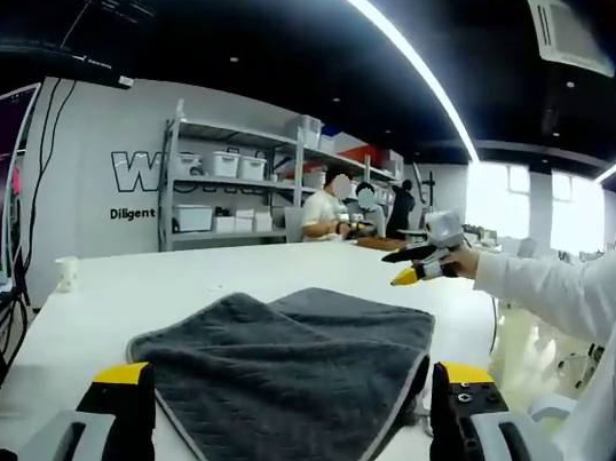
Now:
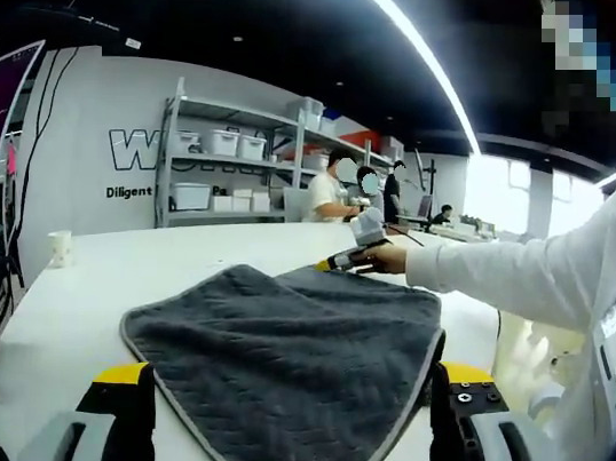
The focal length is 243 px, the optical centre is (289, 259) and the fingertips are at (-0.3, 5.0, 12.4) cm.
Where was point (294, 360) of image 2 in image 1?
[283, 383]
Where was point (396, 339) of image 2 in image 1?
[381, 363]
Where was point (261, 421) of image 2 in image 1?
[250, 438]
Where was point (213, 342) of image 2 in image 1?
[210, 367]
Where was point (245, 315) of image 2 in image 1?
[240, 341]
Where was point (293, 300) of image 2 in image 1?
[286, 326]
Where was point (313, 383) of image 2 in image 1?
[299, 404]
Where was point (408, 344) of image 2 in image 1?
[391, 368]
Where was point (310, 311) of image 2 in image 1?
[301, 337]
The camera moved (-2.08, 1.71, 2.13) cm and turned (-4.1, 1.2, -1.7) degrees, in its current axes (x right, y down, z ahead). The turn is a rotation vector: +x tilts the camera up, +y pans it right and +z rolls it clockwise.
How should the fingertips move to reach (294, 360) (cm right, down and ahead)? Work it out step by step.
Same point in image 1: (283, 383)
Lens distortion: too large to triangulate
Estimated depth ≈ 21.8 cm
Right of the camera ≈ 0.5 cm
Down from the camera ≈ 9.6 cm
From the fingertips = (right, down, depth) - fingertips = (0.5, 9.6, 21.8) - (-0.3, 5.0, 12.4) = (0.8, 4.6, 9.4) cm
Between the fingers? no
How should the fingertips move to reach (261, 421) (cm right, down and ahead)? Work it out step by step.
Same point in image 1: (250, 438)
Lens distortion: too large to triangulate
Estimated depth ≈ 16.4 cm
Right of the camera ≈ -2.2 cm
Down from the camera ≈ 13.1 cm
From the fingertips = (right, down, depth) - fingertips = (-2.2, 13.1, 16.4) - (-0.3, 5.0, 12.4) = (-1.9, 8.1, 4.0) cm
Between the fingers? no
